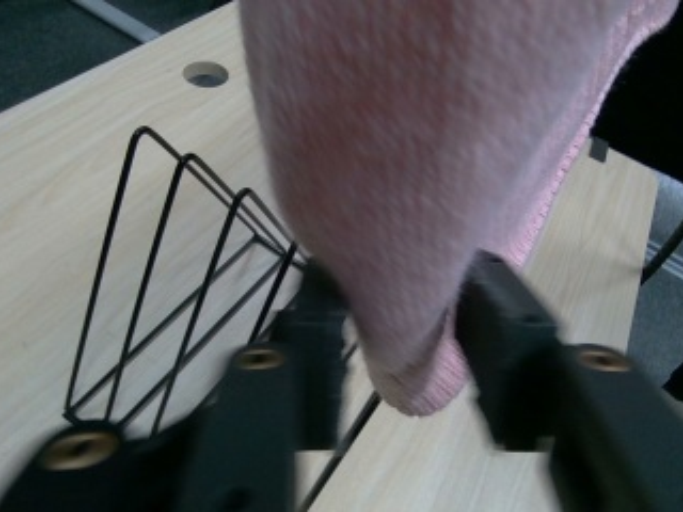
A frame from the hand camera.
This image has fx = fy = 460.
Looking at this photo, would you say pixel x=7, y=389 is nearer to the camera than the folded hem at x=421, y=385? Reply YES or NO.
NO
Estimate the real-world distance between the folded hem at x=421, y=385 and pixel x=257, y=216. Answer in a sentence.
Taking depth into account, the folded hem at x=421, y=385 and pixel x=257, y=216 are 0.324 m apart.
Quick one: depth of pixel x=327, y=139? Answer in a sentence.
The distance between the lens and pixel x=327, y=139 is 0.077 m.
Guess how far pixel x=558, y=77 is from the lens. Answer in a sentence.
The camera depth at pixel x=558, y=77 is 0.066 m.
